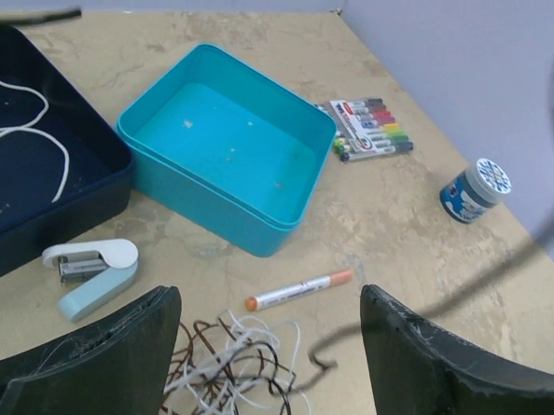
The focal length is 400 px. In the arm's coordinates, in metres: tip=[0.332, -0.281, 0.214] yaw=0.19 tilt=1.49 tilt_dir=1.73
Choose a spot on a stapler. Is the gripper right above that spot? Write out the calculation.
Stapler: at (98, 263)
Going straight down, the gripper lands at: (174, 413)
Gap right in the image ≈ -0.079 m
Gap up in the image ≈ 0.096 m
Image right, in the arm's axes = (cos(yaw), sin(yaw)) = (cos(0.19), sin(0.19)) = (0.982, 0.189)
Image up, in the arm's axes = (-sin(yaw), cos(yaw)) = (-0.189, 0.982)
Move = gap right * image right + gap up * image up = -0.079 * (0.982, 0.189) + 0.096 * (-0.189, 0.982) = (-0.096, 0.079) m
New position = tip + move = (0.332, -0.281) + (-0.096, 0.079) = (0.236, -0.202) m
Length of the move = sqrt((-0.096)^2 + 0.079^2) = 0.124 m
Lined up (within 0.02 m)? 0.124 >= 0.02, so no
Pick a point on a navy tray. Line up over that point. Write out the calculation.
Navy tray: at (12, 223)
Going straight down, the gripper lands at: (174, 413)
Gap right in the image ≈ -0.133 m
Gap up in the image ≈ 0.091 m
Image right, in the arm's axes = (cos(yaw), sin(yaw)) = (cos(0.19), sin(0.19)) = (0.982, 0.189)
Image up, in the arm's axes = (-sin(yaw), cos(yaw)) = (-0.189, 0.982)
Move = gap right * image right + gap up * image up = -0.133 * (0.982, 0.189) + 0.091 * (-0.189, 0.982) = (-0.148, 0.064) m
New position = tip + move = (0.332, -0.281) + (-0.148, 0.064) = (0.184, -0.217) m
Length of the move = sqrt((-0.148)^2 + 0.064^2) = 0.161 m
Lined up to begin with (within 0.02 m)? 0.161 >= 0.02, so no
